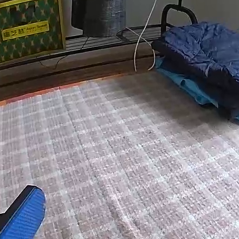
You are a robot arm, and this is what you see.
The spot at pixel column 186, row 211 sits 0.322 meters from the camera.
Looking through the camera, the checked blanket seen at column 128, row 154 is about 0.421 meters away.
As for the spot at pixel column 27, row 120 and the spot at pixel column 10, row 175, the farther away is the spot at pixel column 27, row 120.
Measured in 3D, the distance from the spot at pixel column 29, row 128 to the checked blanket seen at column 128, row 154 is 0.213 meters.
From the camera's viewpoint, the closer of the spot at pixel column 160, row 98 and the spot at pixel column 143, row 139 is the spot at pixel column 143, row 139.
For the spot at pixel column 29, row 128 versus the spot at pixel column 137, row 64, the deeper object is the spot at pixel column 137, row 64.
